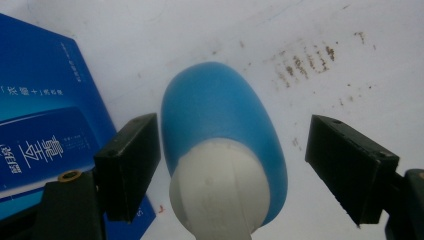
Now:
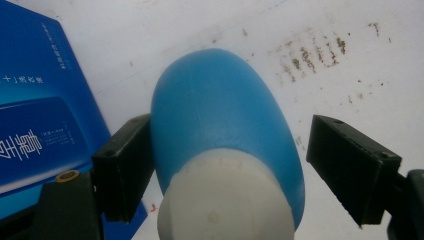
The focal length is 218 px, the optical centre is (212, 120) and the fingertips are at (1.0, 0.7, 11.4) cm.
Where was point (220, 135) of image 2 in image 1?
[216, 128]
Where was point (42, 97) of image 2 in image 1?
[62, 107]
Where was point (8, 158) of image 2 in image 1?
[36, 160]
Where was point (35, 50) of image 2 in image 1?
[55, 66]
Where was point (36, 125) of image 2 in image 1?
[58, 132]
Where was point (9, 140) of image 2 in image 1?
[37, 144]
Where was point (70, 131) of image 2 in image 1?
[86, 137]
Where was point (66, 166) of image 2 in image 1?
[84, 168]
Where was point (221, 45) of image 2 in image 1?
[221, 56]
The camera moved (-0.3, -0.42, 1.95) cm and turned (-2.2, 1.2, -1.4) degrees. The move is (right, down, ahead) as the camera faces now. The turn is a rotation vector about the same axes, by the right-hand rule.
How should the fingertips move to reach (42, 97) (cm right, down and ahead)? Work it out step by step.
In image 1: (62, 107)
Lens distortion: small
Corrected for the turn = (62, 107) rotated by (2.2, -1.2, 1.4) degrees = (55, 95)
Parallax in x = 55 - 42 = 13 px
Pixels from centre = 55 - 212 = -157 px
Depth = (focal length * move right - pixels from centre * move ahead) / parallax = (218 * (-0.3) - (-157) * 1.95) / 13 = (-65.4 - (-306.15)) / 13 = 240.75 / 13 = 18.5 cm
Right of the camera ≈ -14.6 cm
Down from the camera ≈ -2.0 cm
From the fingertips = (right, down, depth) - fingertips = (-14.6, -2.0, 18.5) - (1.0, 0.7, 11.4) = (-15.6, -2.7, 7.1) cm
Would closing now pinch that exact spot? no
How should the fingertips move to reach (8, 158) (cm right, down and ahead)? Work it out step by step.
In image 1: (36, 160)
Lens distortion: small
Corrected for the turn = (36, 160) rotated by (2.2, -1.2, 1.4) degrees = (29, 148)
Parallax in x = 29 - 8 = 21 px
Pixels from centre = 29 - 212 = -183 px
Depth = (focal length * move right - pixels from centre * move ahead) / parallax = (218 * (-0.3) - (-183) * 1.95) / 21 = (-65.4 - (-356.85)) / 21 = 291.45 / 21 = 13.9 cm
Right of the camera = (x - centre x) * depth / focal length = (8 - 212) * 13.9 / 218 = -13.0 cm
Down from the camera = (y - centre y) * depth / focal length = (158 - 120) * 13.9 / 218 = 2.4 cm
From the fingertips = (right, down, depth) - fingertips = (-13.0, 2.4, 13.9) - (1.0, 0.7, 11.4) = (-14.0, 1.7, 2.5) cm
Would closing now pinch that exact spot? no
